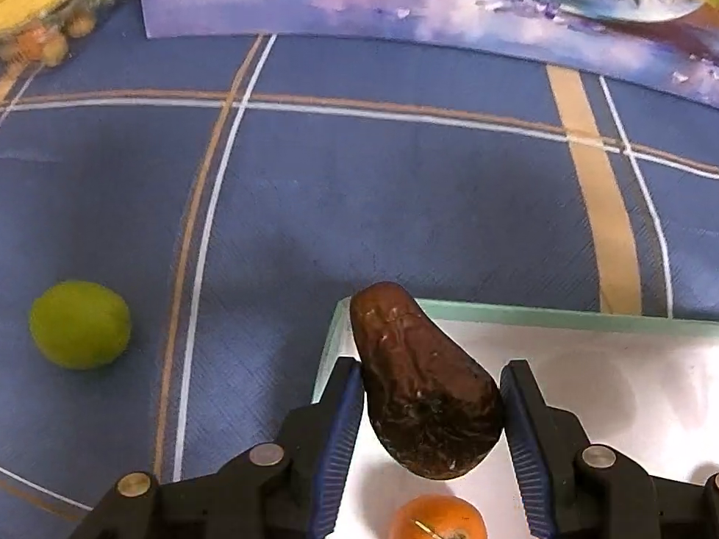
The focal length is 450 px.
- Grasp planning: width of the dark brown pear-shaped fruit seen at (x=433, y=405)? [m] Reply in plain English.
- The dark brown pear-shaped fruit seen at (x=433, y=405) is roughly 0.029m across.
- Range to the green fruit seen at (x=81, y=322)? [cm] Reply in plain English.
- The green fruit seen at (x=81, y=322) has a depth from the camera of 14.3cm.
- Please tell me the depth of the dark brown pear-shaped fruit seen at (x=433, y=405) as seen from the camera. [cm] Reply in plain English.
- The camera is separated from the dark brown pear-shaped fruit seen at (x=433, y=405) by 10.1cm.
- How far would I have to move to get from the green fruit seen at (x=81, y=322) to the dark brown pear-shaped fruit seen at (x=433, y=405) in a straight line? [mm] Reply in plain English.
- Straight-line distance, the green fruit seen at (x=81, y=322) to the dark brown pear-shaped fruit seen at (x=433, y=405): 148mm.
